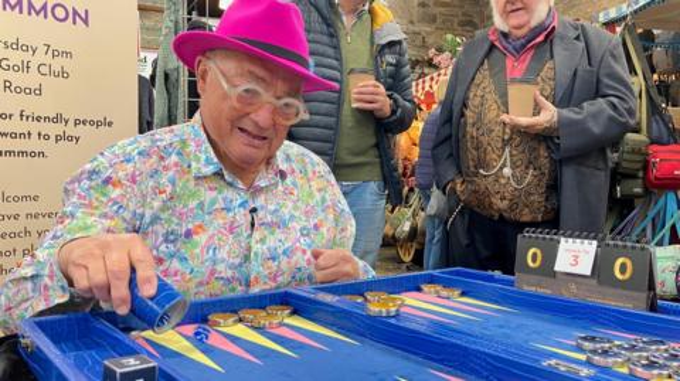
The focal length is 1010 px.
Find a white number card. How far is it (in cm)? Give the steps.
Pixel: (575, 255)
Opposite edges: (556, 261), (597, 249)
Size in pixels = √((597 - 556)² + (261 - 249)²) = 43 px
Actual size ≈ 9.2 cm
Distance = focal length × actual size / size in pixels = 1010 × 9.2 / 43 = 216.1 cm
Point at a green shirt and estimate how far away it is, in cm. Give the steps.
Pixel: (354, 119)
Opposite edges: (357, 180), (359, 13)
Size in pixels = √((359 - 357)² + (180 - 13)²) = 167 px
Actual size ≈ 53.0 cm
Distance = focal length × actual size / size in pixels = 1010 × 53.0 / 167 = 320.5 cm
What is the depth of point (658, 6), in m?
4.45
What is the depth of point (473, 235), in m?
3.26
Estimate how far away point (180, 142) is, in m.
2.31
